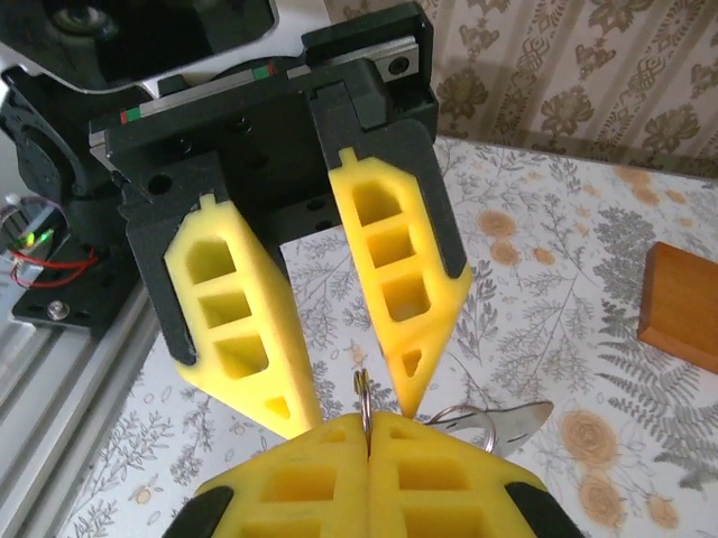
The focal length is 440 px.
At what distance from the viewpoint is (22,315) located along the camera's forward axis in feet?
1.04

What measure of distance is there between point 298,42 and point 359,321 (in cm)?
24.8

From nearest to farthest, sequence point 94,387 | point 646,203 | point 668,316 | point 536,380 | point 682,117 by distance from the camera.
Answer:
point 94,387
point 536,380
point 668,316
point 646,203
point 682,117

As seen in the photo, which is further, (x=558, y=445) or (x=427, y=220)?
(x=558, y=445)

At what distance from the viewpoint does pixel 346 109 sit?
0.360ft

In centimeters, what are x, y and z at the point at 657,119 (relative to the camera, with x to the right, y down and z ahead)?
(39.2, -19.8, 57.3)

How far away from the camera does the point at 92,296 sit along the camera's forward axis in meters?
0.33

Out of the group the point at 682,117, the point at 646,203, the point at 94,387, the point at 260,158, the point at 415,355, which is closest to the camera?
the point at 415,355

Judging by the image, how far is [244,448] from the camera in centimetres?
28.0

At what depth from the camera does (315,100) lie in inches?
4.37

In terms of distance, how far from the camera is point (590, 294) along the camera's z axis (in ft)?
1.30

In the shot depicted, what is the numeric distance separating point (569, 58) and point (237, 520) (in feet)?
2.03

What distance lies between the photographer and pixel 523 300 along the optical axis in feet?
1.26

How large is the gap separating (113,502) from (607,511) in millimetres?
303

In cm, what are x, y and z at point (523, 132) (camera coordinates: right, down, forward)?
(22.6, -19.0, 61.1)

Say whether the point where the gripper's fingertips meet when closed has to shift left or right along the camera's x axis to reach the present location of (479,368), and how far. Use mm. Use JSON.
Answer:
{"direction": "right", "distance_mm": 89}

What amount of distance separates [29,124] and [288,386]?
277mm

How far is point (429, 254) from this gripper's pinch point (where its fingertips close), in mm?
43

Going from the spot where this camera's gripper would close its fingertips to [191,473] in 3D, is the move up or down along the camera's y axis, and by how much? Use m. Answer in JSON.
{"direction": "down", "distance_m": 0.091}

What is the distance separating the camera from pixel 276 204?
14.5 centimetres

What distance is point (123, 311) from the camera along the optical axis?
339mm

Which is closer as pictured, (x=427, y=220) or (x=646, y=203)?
(x=427, y=220)

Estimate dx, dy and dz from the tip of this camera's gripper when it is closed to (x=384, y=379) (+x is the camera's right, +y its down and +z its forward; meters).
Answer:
(0.015, 0.046, 0.229)

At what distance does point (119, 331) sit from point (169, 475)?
0.12 m

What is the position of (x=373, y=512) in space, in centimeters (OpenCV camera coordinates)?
(0.1, 3.2, 5.7)

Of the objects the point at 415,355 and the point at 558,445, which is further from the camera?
the point at 558,445

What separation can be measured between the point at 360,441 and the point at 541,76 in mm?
594
